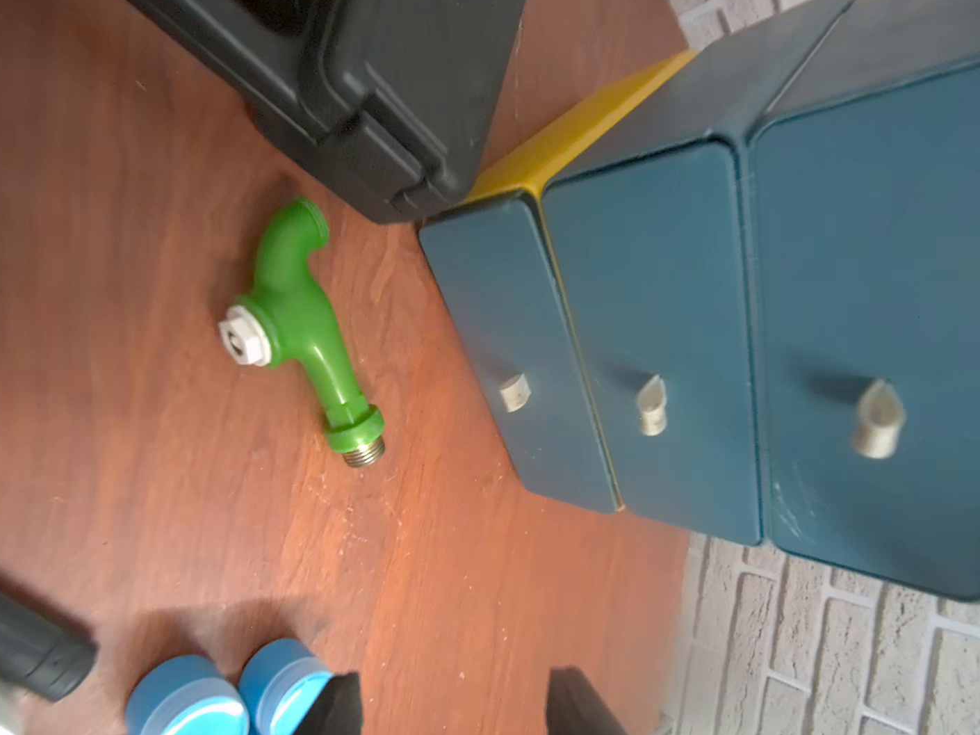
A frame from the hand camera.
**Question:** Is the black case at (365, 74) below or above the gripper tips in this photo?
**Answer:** above

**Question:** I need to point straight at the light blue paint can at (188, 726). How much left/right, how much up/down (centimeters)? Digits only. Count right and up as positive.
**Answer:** [-9.4, -7.3]

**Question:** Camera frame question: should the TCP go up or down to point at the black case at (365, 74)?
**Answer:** up

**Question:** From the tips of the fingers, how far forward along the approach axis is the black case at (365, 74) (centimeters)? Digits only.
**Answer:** 11.1

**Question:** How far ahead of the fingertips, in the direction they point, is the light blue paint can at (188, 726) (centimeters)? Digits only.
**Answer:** 3.8

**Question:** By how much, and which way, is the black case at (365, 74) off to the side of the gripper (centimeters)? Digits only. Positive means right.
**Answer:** -2.9

